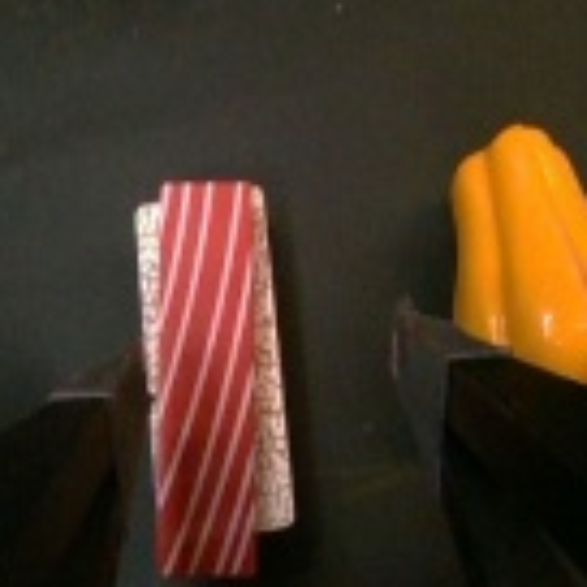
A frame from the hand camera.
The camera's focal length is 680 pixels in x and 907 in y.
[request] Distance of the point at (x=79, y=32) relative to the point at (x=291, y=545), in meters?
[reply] Around 0.132 m, point to point.
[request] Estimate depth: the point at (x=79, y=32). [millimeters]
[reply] Close to 206 mm.
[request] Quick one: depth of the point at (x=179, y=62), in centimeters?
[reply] Its depth is about 20.5 cm.
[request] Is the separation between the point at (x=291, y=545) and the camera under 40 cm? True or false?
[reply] true
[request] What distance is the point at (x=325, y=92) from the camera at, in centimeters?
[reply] Depth: 20.6 cm.
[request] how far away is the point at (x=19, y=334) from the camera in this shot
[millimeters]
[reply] 195 mm, roughly.
